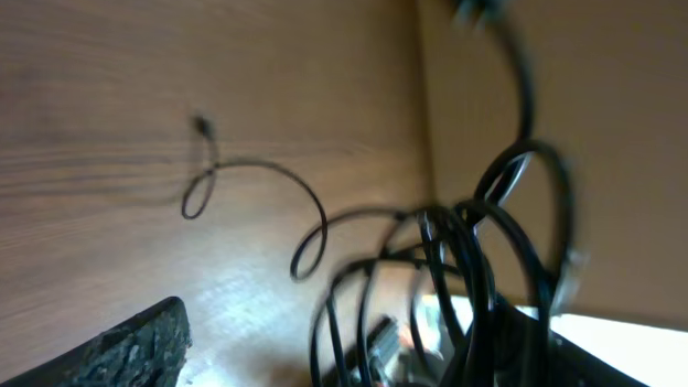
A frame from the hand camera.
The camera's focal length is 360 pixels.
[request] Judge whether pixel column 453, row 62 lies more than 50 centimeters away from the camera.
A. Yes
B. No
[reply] A
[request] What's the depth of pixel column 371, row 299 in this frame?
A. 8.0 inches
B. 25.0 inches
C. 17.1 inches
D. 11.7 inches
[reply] B
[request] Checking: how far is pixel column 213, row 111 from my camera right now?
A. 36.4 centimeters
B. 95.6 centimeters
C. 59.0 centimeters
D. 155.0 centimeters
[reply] A
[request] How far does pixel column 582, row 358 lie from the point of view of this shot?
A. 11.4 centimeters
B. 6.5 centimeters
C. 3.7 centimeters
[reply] B
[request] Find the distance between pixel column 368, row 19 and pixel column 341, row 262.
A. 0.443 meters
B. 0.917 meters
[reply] A
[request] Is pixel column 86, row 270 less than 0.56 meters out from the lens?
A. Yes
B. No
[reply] A
